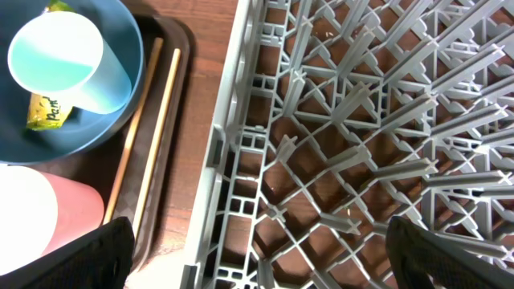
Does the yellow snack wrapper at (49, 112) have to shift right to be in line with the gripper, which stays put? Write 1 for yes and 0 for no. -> 1
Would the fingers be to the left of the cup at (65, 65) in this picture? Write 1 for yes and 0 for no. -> 0
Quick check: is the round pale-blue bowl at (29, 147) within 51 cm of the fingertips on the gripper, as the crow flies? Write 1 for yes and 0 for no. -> 1
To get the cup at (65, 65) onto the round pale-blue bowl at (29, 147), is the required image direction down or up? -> Down
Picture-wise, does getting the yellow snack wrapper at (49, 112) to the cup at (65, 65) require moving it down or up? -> Up
